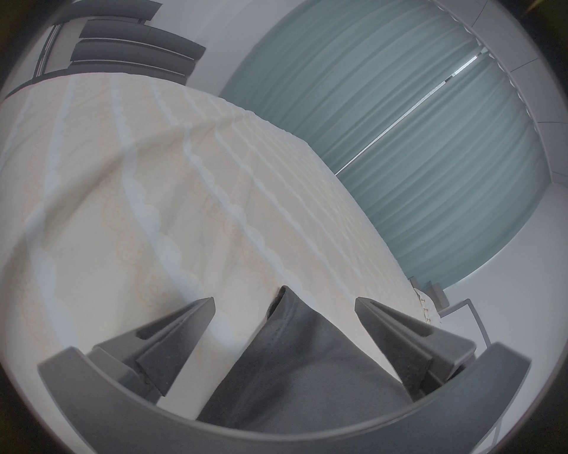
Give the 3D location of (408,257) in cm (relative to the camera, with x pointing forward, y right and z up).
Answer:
(120.1, 120.4, -29.2)

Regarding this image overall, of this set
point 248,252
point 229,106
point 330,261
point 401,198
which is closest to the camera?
point 248,252

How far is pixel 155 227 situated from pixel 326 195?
433 millimetres

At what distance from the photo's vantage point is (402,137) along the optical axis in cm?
91.3

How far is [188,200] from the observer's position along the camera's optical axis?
0.382ft

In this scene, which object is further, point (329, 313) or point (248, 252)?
point (329, 313)

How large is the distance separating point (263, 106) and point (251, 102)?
18.2 centimetres

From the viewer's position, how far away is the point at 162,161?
0.115 metres

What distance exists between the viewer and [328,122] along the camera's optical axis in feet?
3.655

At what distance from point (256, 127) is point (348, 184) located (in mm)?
1046

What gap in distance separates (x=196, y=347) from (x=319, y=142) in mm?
1435

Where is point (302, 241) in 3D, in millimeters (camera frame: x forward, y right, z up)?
(204, 26, -19)

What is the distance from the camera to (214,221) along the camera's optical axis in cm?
12.5

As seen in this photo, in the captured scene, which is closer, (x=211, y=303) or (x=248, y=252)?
(x=211, y=303)

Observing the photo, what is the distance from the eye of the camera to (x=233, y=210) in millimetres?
148

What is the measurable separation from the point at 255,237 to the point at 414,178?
1.435 m

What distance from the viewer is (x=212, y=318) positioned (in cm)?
8.2

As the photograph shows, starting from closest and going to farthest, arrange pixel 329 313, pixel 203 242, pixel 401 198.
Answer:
pixel 203 242 < pixel 329 313 < pixel 401 198

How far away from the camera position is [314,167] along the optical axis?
0.611m

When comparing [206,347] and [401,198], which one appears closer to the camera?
[206,347]

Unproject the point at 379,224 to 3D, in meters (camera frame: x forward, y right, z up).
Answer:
(1.222, 0.852, 0.021)

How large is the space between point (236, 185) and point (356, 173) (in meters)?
1.259

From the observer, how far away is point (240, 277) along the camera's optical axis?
4.42 inches
